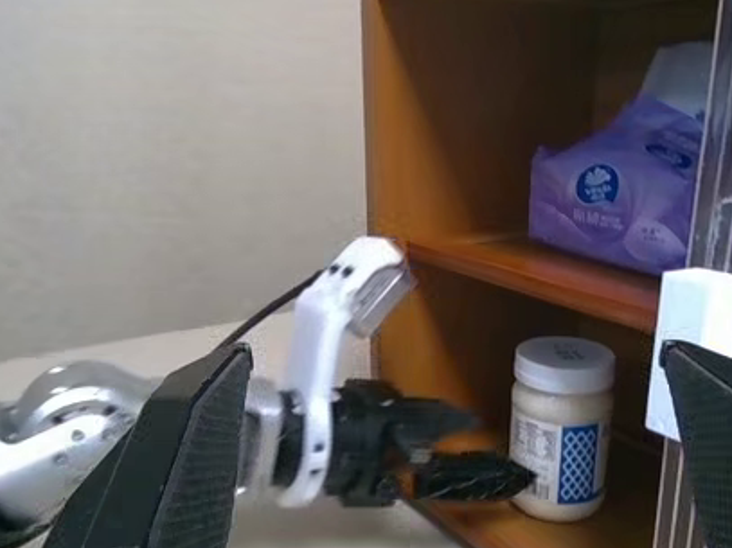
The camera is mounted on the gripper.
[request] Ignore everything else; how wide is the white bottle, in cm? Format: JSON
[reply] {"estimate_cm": 5.1}
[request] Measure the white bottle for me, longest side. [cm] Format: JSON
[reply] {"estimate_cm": 9.8}
